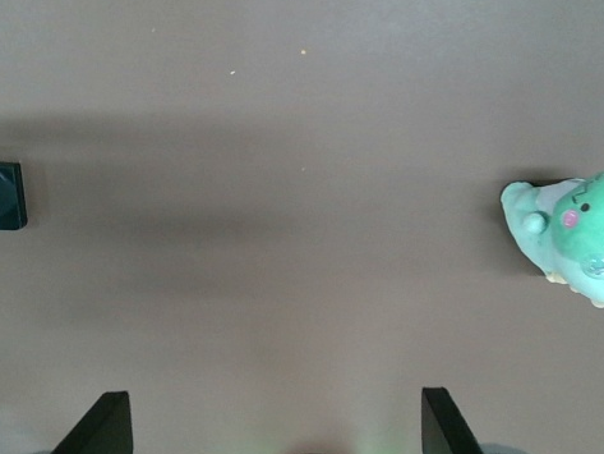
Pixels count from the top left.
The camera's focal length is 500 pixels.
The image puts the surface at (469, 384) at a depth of 68.3 centimeters.
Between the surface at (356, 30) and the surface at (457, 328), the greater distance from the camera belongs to the surface at (457, 328).
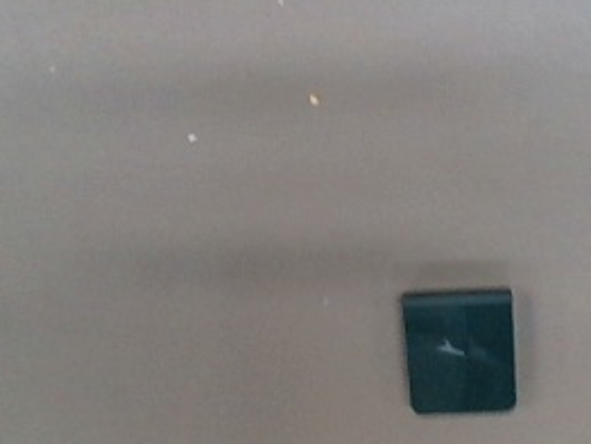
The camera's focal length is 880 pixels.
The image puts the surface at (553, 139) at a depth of 52.9 centimeters.
